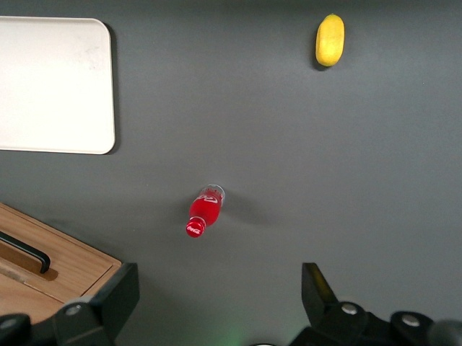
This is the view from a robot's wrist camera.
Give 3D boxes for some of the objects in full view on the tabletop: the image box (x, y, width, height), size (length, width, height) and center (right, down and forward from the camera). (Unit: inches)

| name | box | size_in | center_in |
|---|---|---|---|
| red coca-cola bottle | [186, 185, 39, 53] | [1.9, 1.5, 7.4] | [-1.7, 2.3, 20.2] |

